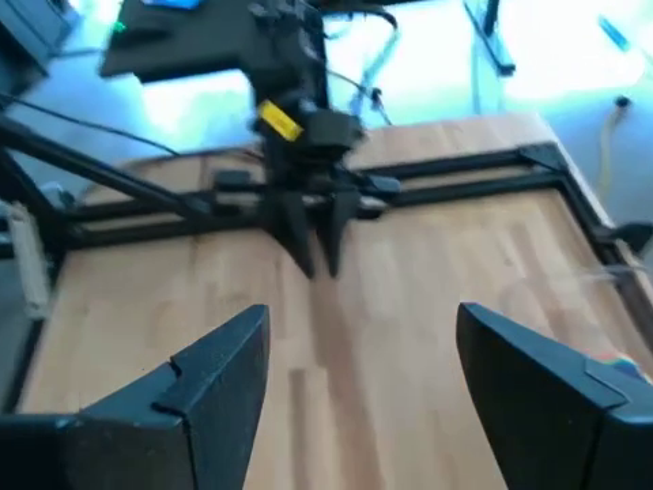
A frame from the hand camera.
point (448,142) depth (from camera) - 72.1cm
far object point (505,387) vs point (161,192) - Point (161,192)
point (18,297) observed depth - 163.4cm
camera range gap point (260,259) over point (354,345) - 9.0cm
